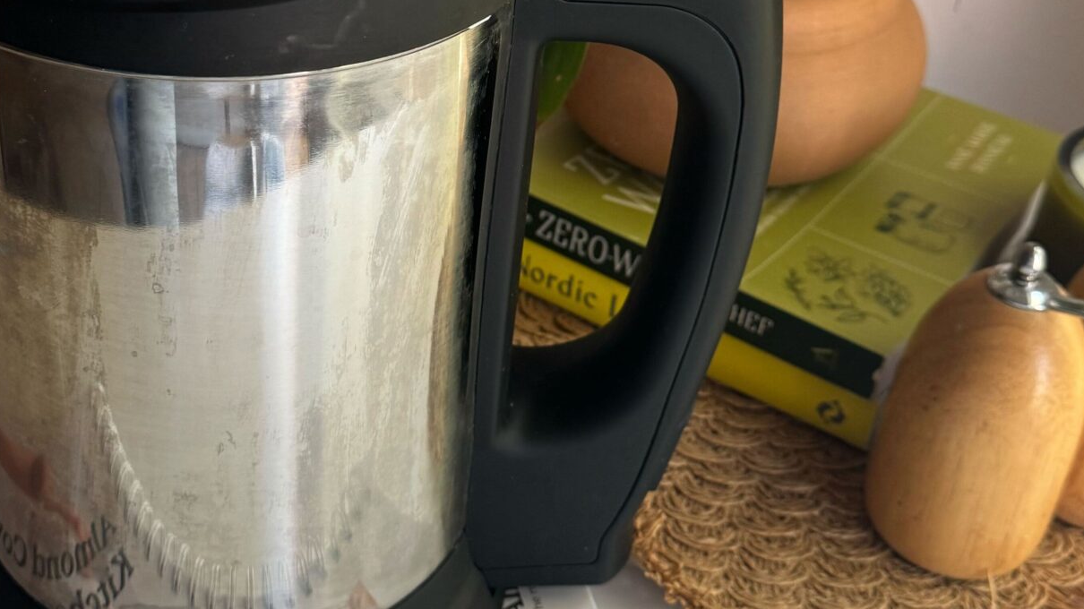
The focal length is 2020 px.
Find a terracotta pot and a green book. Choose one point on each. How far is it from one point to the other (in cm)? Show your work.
Terracotta pot: at (823, 43), depth ≈ 62.8 cm
Green book: at (803, 247), depth ≈ 62.8 cm
Offset across the image ≈ 6.4 cm
Depth offset = 62.8 - 62.8 = 0.0 cm
Straight-line distance = √(offset across the image² + depth offset²) = √(6.4² + 0.0²) = 6.4 cm
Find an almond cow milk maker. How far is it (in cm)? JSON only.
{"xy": [293, 144], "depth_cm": 40.5}
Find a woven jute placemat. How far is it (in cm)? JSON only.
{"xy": [828, 557], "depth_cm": 55.6}
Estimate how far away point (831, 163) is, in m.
0.654
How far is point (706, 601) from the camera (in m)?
0.539
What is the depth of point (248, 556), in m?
0.462
